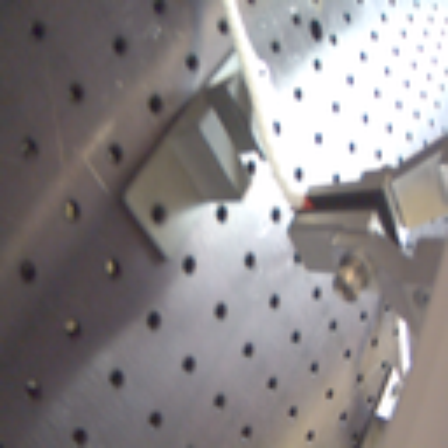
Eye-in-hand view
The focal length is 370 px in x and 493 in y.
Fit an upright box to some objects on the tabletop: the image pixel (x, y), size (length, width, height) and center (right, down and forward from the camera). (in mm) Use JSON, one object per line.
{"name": "gray metal bracket", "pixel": [194, 166], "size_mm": [50, 29, 28], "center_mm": [-11, -16, 147]}

